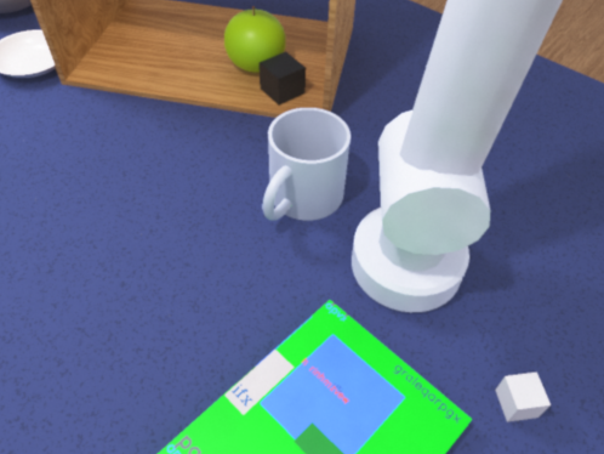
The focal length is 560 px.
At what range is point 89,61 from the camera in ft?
2.257

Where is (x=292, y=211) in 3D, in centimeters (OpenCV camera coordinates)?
(-0.9, -1.5, 54.0)

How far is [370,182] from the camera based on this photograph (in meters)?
0.580

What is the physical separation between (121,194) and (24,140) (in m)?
0.142

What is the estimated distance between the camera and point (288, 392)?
0.423 m

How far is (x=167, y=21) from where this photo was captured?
2.457 feet

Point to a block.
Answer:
(522, 397)

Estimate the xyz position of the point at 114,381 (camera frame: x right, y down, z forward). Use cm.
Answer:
(-14.6, 12.0, 44.0)

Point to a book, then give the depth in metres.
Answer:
(309, 429), 0.406 metres

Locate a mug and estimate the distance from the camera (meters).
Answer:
(306, 179), 0.501 meters

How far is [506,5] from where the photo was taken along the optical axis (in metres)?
0.281

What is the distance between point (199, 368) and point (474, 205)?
0.247 m

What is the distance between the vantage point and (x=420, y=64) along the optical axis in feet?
2.339

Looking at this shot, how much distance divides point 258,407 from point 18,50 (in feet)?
1.824

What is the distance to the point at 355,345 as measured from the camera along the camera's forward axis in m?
0.448

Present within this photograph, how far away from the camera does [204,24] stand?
746 millimetres

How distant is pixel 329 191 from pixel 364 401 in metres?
0.194
